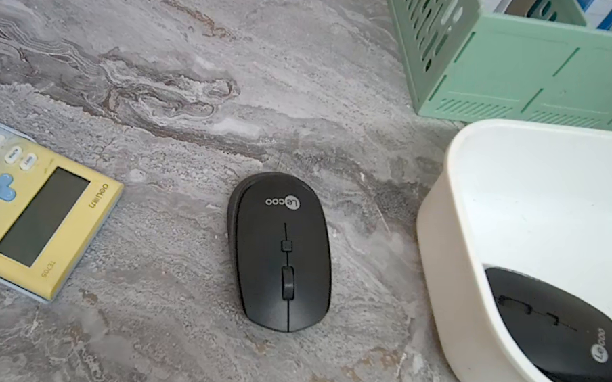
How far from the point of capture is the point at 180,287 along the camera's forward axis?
253 mm

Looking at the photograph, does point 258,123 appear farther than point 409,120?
No

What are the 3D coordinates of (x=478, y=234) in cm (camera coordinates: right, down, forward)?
(11.5, 2.9, 33.1)

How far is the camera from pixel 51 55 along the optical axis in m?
0.318

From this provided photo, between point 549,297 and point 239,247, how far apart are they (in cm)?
18.3

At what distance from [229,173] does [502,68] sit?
0.210 meters

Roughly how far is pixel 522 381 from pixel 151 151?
242 millimetres

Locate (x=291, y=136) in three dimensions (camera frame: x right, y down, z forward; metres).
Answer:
(-0.014, -0.036, 0.338)

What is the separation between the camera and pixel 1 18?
12.73 inches

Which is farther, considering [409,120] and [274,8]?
[274,8]

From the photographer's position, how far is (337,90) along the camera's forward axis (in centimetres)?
37.7

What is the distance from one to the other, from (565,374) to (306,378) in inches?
5.49

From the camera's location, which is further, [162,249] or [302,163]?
[302,163]

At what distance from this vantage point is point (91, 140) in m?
0.289

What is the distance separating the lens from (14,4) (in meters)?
0.334

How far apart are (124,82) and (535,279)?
0.298 meters

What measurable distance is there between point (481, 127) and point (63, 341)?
26.5cm

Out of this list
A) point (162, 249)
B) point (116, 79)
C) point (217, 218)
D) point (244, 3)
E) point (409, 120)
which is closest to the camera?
point (162, 249)

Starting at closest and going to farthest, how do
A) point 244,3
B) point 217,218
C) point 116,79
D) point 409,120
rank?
point 217,218
point 116,79
point 409,120
point 244,3

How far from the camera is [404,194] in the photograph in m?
0.337

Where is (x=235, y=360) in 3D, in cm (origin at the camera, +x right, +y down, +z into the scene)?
(-4.0, 8.7, 24.1)

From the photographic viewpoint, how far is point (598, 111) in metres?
0.403

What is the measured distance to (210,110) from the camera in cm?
33.0
